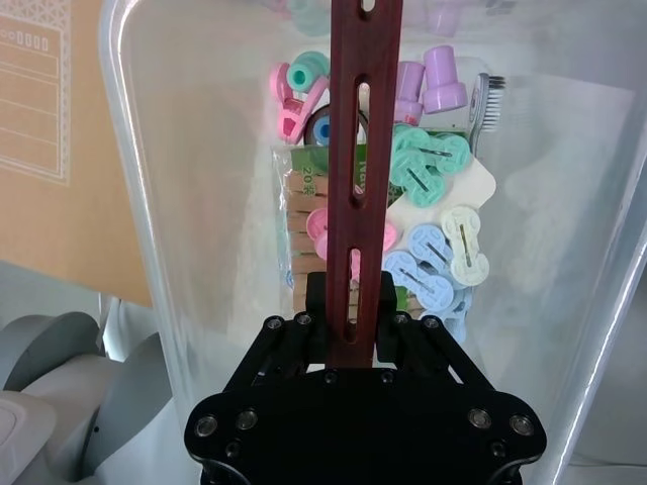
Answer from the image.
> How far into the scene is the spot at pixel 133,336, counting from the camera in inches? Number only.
27
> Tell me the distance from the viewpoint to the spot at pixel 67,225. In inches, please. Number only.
19
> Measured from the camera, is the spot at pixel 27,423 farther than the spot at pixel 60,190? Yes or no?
no
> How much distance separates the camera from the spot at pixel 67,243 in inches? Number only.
20
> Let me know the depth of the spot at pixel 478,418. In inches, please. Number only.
4
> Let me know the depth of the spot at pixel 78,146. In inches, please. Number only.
18
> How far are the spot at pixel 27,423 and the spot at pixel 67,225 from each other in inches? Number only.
9
